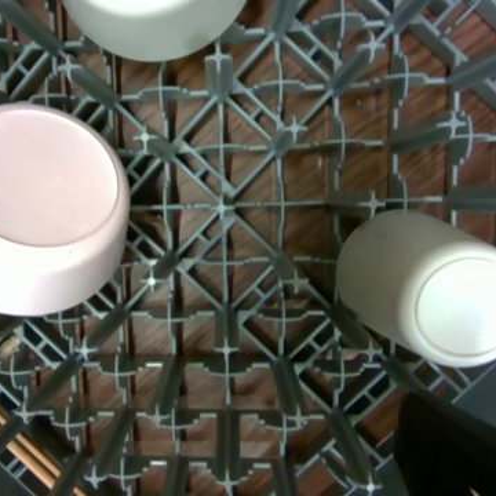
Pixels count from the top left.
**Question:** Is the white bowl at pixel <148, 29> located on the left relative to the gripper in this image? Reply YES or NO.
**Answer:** YES

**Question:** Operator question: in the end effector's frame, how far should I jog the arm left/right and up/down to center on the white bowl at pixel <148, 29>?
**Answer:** Left by 1 in, then up by 3 in.

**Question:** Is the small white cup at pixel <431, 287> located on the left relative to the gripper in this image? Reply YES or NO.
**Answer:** NO

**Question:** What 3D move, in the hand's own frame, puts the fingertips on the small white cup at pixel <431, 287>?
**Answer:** Right by 4 in, then down by 1 in, then forward by 4 in.

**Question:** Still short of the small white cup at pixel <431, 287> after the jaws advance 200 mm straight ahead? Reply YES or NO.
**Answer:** NO

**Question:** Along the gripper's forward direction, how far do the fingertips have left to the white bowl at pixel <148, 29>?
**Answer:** Approx. 7 in.

